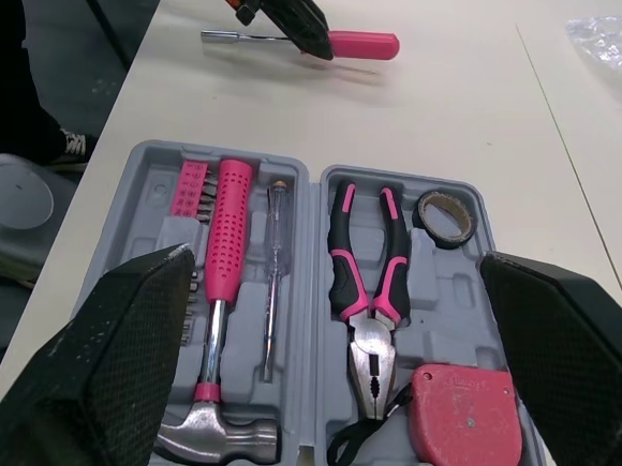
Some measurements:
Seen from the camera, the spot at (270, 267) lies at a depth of 25.7 centimetres.
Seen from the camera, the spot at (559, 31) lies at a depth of 49.7 centimetres.
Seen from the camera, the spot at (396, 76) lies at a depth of 39.3 centimetres.
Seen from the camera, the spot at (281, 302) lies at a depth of 24.3 centimetres.
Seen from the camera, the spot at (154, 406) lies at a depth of 7.5 centimetres.
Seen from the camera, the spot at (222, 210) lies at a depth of 26.8 centimetres.
